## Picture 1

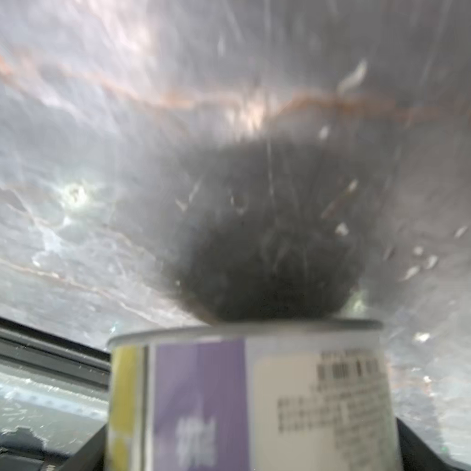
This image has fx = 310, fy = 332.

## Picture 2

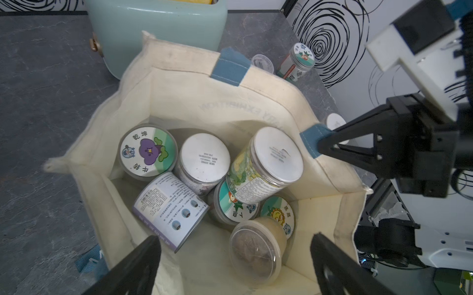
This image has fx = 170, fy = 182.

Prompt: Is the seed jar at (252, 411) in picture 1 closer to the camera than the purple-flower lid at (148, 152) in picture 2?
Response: Yes.

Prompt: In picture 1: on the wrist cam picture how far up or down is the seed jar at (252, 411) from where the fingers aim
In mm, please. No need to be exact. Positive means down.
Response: -38

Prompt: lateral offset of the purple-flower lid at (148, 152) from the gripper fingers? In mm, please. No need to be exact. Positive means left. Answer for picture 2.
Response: 117

